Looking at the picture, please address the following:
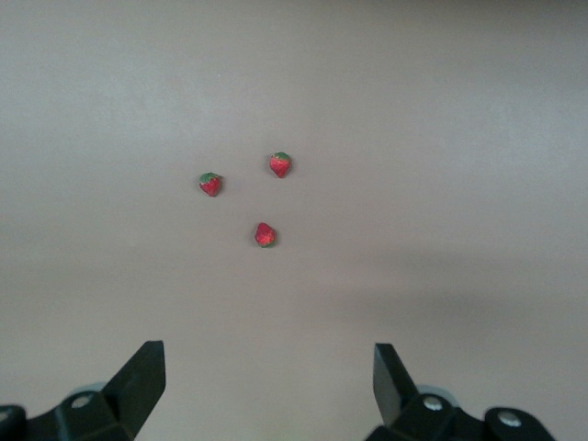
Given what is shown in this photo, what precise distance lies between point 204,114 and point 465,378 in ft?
2.060

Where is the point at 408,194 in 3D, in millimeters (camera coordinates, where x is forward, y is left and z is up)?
(570, -180, 44)

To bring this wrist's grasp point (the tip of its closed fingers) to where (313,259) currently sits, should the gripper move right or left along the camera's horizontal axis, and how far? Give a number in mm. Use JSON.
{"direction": "right", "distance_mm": 40}

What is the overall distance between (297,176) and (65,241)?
1.316 feet

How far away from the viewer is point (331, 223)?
1.902ft

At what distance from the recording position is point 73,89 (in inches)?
21.63

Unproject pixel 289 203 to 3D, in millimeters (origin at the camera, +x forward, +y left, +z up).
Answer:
(576, 10, 30)

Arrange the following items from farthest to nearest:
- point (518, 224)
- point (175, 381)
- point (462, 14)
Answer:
point (175, 381) > point (518, 224) > point (462, 14)

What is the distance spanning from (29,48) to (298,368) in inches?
26.38

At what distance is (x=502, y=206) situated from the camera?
1.871ft

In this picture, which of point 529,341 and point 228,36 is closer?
point 228,36

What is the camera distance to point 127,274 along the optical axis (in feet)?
1.958

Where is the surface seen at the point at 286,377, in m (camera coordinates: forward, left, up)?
(0.623, 0.018, -0.273)

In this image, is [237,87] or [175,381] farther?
[175,381]

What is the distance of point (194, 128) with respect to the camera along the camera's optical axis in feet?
1.829

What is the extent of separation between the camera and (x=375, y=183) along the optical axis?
568 millimetres

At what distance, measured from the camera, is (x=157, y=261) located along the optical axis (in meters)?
0.593

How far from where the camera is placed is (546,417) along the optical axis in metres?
0.626

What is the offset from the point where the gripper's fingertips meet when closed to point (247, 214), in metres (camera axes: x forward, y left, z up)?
(0.416, 0.068, 0.072)

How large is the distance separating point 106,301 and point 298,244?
0.344 metres

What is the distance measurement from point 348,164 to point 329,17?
22.0 cm

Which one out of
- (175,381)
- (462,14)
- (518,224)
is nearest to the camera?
(462,14)

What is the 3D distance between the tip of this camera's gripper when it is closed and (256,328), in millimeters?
466

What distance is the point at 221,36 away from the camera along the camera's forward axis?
0.534m

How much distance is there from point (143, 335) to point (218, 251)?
0.203 meters

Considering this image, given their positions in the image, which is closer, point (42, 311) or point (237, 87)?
point (237, 87)

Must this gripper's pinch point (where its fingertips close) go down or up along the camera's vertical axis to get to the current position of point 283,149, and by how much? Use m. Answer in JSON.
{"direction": "up", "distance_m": 0.174}
